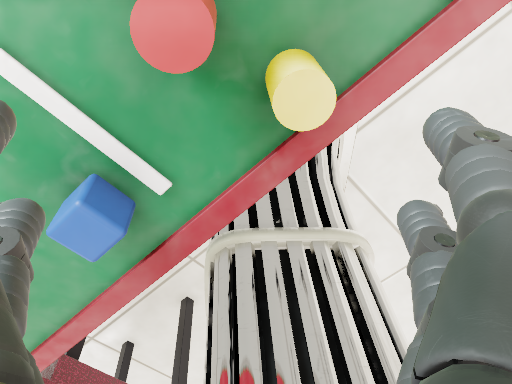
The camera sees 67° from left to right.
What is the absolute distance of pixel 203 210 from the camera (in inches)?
13.26

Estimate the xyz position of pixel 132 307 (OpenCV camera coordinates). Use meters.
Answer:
(-0.475, 0.444, 1.498)

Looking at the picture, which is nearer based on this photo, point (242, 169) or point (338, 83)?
point (338, 83)

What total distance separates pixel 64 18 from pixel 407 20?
0.228 metres

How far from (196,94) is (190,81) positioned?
1.0 cm

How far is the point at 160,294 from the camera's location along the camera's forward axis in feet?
4.822

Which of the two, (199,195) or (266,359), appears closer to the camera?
(199,195)

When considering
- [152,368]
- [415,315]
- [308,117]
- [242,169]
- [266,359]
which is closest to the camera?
[415,315]

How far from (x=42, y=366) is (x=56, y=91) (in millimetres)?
323

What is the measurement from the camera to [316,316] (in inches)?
17.77

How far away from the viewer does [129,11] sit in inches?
9.95

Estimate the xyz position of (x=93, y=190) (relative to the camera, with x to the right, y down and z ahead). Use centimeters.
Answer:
(-12.4, -0.1, 29.7)

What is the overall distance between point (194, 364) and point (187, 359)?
489 mm

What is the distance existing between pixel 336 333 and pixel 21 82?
38.2 cm

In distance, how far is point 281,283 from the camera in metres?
0.492

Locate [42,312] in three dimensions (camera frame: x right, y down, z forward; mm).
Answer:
(-219, 123, 399)

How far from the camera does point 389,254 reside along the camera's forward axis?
1.435 m

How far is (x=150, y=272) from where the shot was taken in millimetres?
368

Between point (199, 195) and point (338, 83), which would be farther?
point (199, 195)

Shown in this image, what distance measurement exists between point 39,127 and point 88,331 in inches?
8.93

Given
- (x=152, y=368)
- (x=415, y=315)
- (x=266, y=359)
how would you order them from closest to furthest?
(x=415, y=315) → (x=266, y=359) → (x=152, y=368)

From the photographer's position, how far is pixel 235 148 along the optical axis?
1.023 feet

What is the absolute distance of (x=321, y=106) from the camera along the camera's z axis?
244 mm
